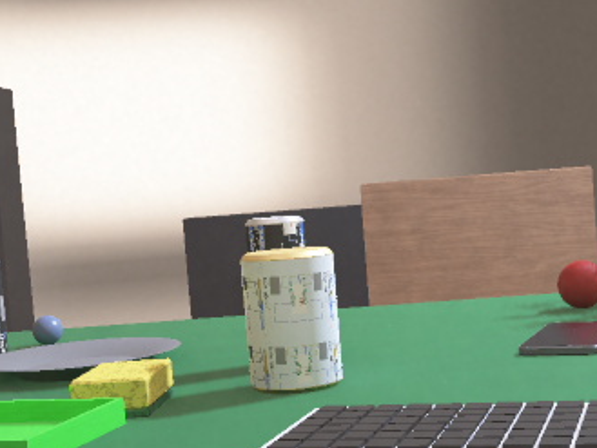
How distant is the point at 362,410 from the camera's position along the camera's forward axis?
2.373 ft

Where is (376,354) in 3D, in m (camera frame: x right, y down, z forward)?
(0.072, 0.121, 1.056)

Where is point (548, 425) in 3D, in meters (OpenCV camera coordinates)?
(0.140, 0.113, 0.636)

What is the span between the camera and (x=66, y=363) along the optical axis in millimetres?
1139

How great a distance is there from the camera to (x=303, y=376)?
35.00 inches

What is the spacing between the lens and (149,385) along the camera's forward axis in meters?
0.858

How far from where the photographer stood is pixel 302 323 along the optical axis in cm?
88.8

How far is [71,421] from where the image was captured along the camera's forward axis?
2.500 feet

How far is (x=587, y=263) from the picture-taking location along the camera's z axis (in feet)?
4.093

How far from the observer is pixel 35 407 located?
85.1 centimetres

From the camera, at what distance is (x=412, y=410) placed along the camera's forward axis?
2.323ft
